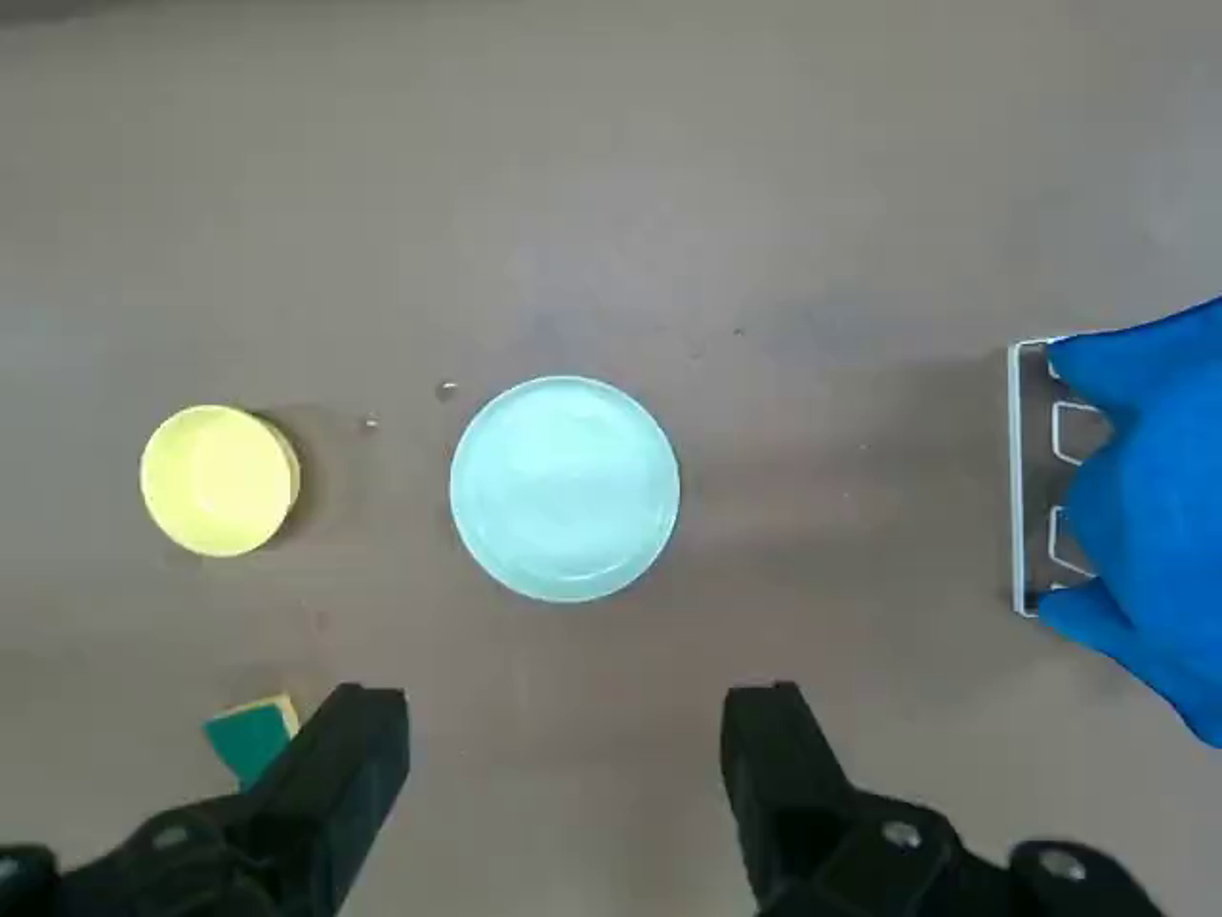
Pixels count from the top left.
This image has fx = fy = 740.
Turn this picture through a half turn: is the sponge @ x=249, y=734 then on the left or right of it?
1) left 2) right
2) right
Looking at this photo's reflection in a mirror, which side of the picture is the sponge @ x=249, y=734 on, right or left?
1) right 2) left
1) right
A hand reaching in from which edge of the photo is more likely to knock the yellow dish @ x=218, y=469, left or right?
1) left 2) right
1) left
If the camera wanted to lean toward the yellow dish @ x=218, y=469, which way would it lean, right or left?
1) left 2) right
1) left
